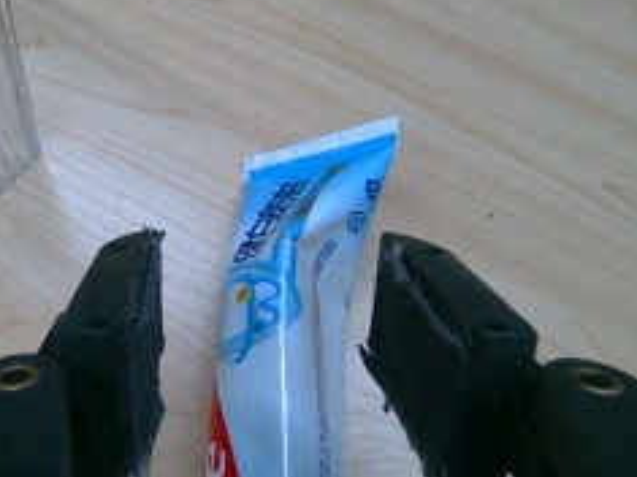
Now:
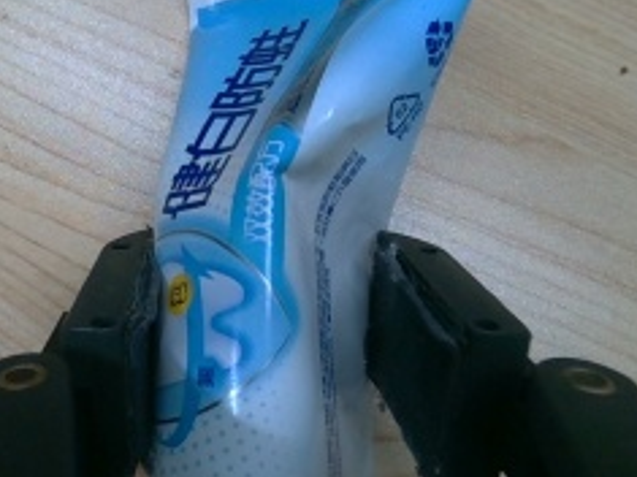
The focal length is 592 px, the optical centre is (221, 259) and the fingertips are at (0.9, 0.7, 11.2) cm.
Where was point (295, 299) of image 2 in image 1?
[300, 297]
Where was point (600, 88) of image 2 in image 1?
[477, 224]
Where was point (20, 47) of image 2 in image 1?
[146, 183]
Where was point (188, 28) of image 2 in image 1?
[243, 180]
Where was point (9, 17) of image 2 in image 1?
[140, 166]
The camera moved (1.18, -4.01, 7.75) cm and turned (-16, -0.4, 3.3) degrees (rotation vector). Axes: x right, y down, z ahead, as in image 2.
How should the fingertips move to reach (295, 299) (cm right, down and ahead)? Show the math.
In image 1: (300, 297)
Lens distortion: small
With the camera's turn undone = (300, 297) rotated by (16, 0.4, -3.3) degrees = (303, 125)
Shift in y = 125 - 299 = -174 px
Pixels from centre = 125 - 259 = -134 px
Depth = (focal length * move down - pixels from centre * move ahead) / shift = (592 * (-4.01) - (-134) * 7.75) / (-174) = (-2373.92 - (-1038.5)) / (-174) = -1335.42 / (-174) = 7.7 cm
Right of the camera = (x - centre x) * depth / focal length = (295 - 221) * 7.7 / 592 = 1.0 cm
Down from the camera = (y - centre y) * depth / focal length = (299 - 259) * 7.7 / 592 = 0.5 cm
Offset = (right, down, depth) - fingertips = (1.0, 0.5, 7.7) - (0.9, 0.7, 11.2) = (0.1, -0.2, -3.5) cm
Is that point where the fingertips would close? maybe
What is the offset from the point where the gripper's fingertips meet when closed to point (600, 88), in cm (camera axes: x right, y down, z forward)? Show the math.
In image 1: (477, 224)
Lens distortion: small
With the camera's turn undone = (477, 224) rotated by (16, 0.4, -3.3) degrees = (490, 34)
Shift in x = 490 - 600 = -110 px
Pixels from centre = 490 - 221 = 269 px
Depth = (focal length * move right - pixels from centre * move ahead) / shift = (592 * 1.18 - 269 * 7.75) / (-110) = (698.56 - 2084.75) / (-110) = -1386.19 / (-110) = 12.6 cm
Right of the camera = (x - centre x) * depth / focal length = (600 - 221) * 12.6 / 592 = 8.1 cm
Down from the camera = (y - centre y) * depth / focal length = (88 - 259) * 12.6 / 592 = -3.6 cm
Offset = (right, down, depth) - fingertips = (8.1, -3.6, 12.6) - (0.9, 0.7, 11.2) = (7.2, -4.3, 1.4) cm
Is that point where the fingertips would close? no
